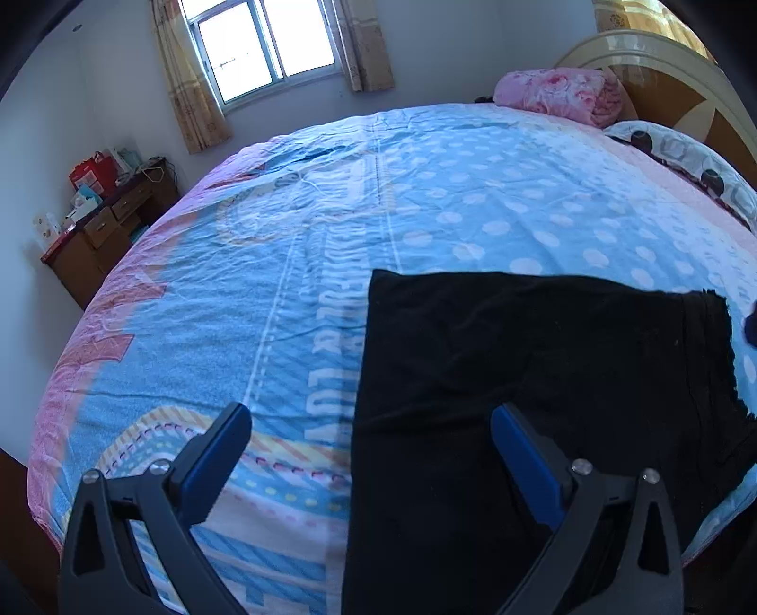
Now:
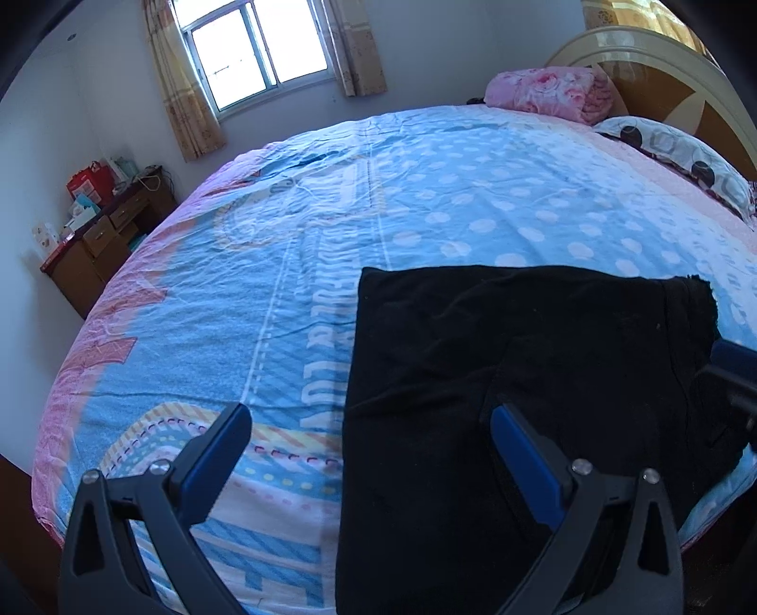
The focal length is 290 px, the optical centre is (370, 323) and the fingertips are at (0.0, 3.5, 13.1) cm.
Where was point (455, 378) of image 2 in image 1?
[475, 395]
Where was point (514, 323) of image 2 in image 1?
[535, 336]
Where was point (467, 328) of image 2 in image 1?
[488, 341]
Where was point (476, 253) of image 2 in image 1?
[490, 257]
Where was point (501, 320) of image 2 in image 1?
[522, 332]
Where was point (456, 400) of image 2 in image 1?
[477, 421]
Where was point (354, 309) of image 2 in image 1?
[363, 312]
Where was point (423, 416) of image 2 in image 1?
[441, 434]
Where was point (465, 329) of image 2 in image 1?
[485, 342]
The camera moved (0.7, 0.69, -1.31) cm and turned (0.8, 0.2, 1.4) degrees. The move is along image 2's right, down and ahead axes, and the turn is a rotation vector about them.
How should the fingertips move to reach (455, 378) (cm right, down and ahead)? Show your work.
Match in image 1: (475, 395)
Lens distortion: too large to triangulate
Depth ≈ 14.3 cm
Right of the camera ≈ 4.4 cm
Down from the camera ≈ 2.8 cm
Offset = (right, down, depth) - fingertips = (4.4, 2.8, 14.3) - (0.0, 3.5, 13.1) = (4.4, -0.7, 1.2) cm
Between the fingers? maybe
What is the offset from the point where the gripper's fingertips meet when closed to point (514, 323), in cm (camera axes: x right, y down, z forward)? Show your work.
Match in image 1: (535, 336)
Lens distortion: too large to triangulate
Depth ≈ 15.3 cm
Right of the camera ≈ 8.3 cm
Down from the camera ≈ 0.0 cm
Offset = (right, down, depth) - fingertips = (8.3, 0.0, 15.3) - (0.0, 3.5, 13.1) = (8.3, -3.5, 2.2) cm
Between the fingers? no
